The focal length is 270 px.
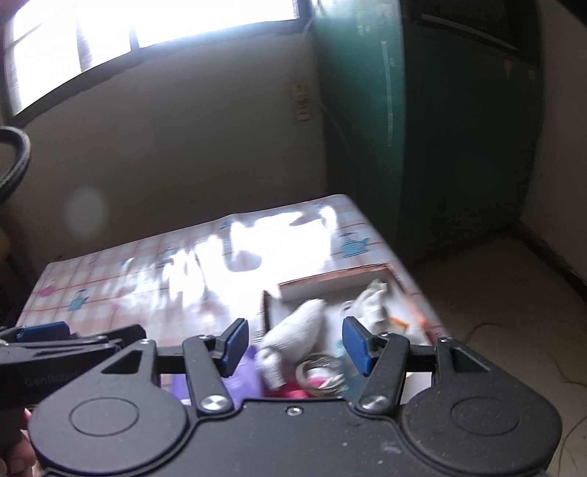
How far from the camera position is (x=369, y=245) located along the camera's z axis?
48.0 cm

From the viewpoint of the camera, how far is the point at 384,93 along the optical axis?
23.88 inches

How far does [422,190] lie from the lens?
0.717 m

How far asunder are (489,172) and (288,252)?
792 mm

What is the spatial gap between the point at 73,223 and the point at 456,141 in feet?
5.129

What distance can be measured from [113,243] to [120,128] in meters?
0.556

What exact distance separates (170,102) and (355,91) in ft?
2.274

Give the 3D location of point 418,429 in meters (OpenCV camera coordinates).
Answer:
(0.025, 0.035, 0.044)

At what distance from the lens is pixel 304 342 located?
29.7 cm

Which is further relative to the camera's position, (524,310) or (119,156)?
(119,156)

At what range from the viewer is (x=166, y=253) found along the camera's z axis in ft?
1.756

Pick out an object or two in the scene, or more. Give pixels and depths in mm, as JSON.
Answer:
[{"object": "rolled white towel", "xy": [297, 330], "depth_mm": 302}, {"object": "shallow cardboard box", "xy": [330, 281], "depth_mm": 394}, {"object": "knotted white cloth", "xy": [371, 303], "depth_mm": 275}]

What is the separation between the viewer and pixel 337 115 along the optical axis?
36.62 inches

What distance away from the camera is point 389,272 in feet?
1.276

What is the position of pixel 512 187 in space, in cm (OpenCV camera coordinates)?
(88.3, -28.4, 82.1)

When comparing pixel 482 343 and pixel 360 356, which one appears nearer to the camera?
pixel 360 356

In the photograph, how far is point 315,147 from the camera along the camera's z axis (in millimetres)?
1159

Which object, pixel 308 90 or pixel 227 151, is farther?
pixel 227 151
